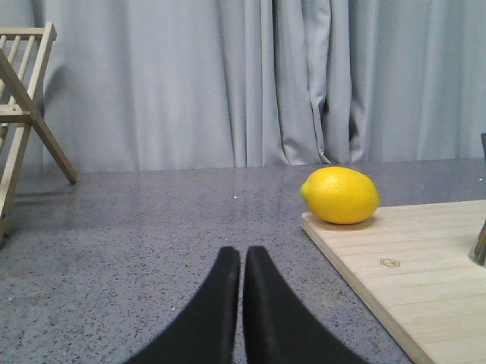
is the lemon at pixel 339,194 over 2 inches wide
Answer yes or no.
Yes.
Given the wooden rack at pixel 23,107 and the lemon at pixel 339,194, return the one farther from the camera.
The wooden rack.
